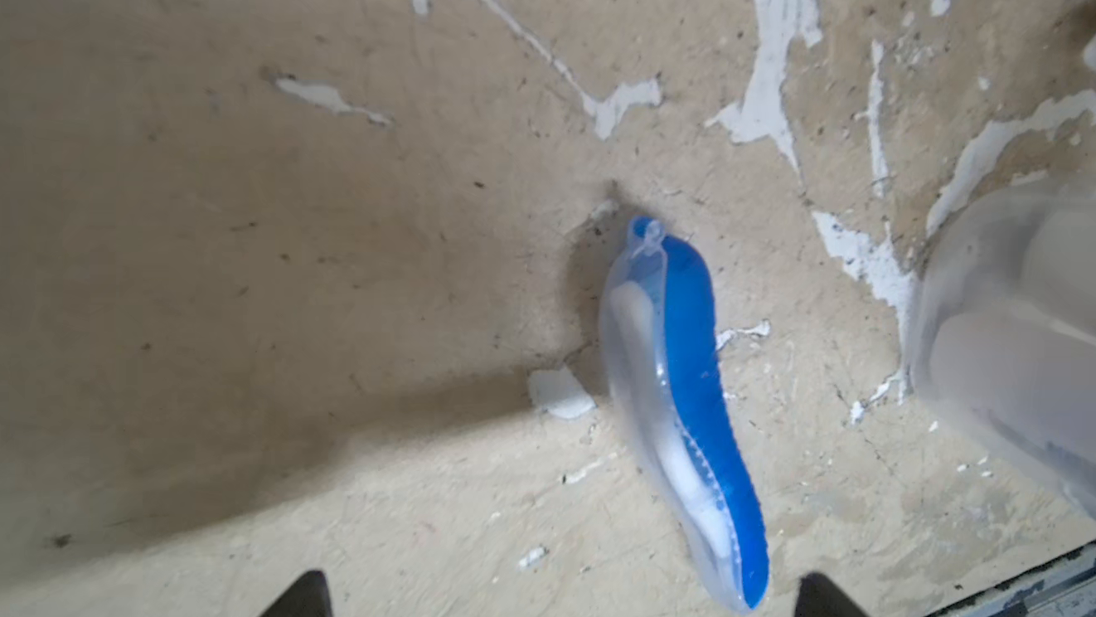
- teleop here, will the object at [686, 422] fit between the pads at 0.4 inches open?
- No
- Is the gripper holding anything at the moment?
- No, the dark gripper tips at the bottom edge appear to be open and empty.
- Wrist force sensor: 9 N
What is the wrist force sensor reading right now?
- 9 N
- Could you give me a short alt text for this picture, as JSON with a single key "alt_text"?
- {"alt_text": "A slim, curved blue and clear object on a worn beige surface with pale chipped patches, beside a translucent container"}
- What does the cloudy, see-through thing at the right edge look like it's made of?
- It looks like it's made of translucent plastic.
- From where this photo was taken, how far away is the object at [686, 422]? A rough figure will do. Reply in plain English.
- The object at [686, 422] lies at roughly 5 inches from the camera.
